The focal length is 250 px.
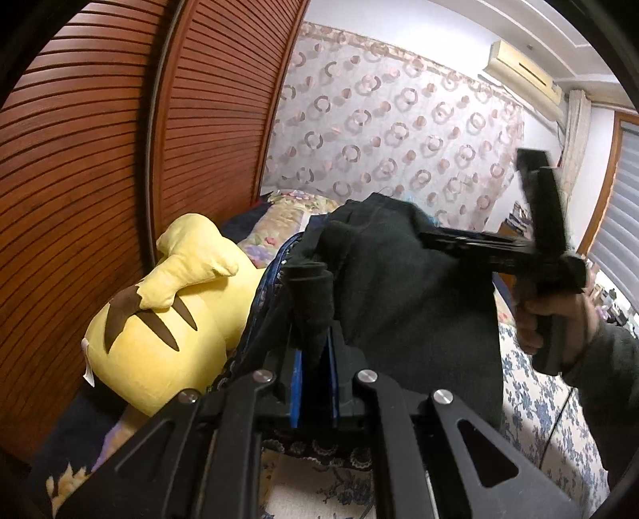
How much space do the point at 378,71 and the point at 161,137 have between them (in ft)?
5.964

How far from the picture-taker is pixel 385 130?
5.524ft

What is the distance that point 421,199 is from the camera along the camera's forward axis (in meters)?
1.917

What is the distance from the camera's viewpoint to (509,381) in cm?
22.2

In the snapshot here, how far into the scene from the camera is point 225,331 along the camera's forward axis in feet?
1.245

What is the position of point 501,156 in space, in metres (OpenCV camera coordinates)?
(1.609, -0.949, 1.530)

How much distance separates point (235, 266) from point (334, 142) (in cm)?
173.3

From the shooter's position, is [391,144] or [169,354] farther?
[391,144]

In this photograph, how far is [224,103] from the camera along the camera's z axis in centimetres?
56.6

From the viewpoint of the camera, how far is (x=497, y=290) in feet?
3.596

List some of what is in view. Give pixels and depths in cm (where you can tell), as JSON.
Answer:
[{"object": "slatted wooden wardrobe doors", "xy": [100, 167]}, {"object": "black garment", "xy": [399, 299]}, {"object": "yellow plush toy", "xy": [168, 319], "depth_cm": 28.7}]

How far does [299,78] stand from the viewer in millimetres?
1539

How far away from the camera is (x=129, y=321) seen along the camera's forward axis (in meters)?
0.240

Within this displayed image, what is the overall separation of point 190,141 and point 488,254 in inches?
25.24

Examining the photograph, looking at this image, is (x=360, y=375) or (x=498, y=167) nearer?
(x=360, y=375)

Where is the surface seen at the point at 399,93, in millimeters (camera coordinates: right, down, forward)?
(651, -1350, 1502)

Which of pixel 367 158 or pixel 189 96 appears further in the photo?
pixel 367 158

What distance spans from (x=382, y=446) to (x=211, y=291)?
37.8 cm
